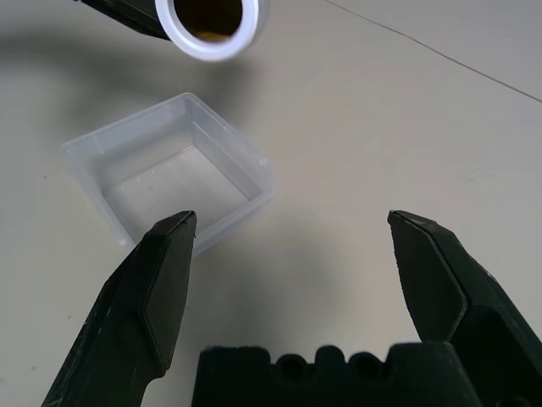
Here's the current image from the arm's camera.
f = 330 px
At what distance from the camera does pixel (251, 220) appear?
about 240 mm
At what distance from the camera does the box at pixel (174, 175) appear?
about 266 mm
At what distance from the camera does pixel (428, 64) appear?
about 383 mm
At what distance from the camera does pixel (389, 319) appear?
about 197 mm
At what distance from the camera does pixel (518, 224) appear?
about 242 mm
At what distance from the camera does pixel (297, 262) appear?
about 220 mm
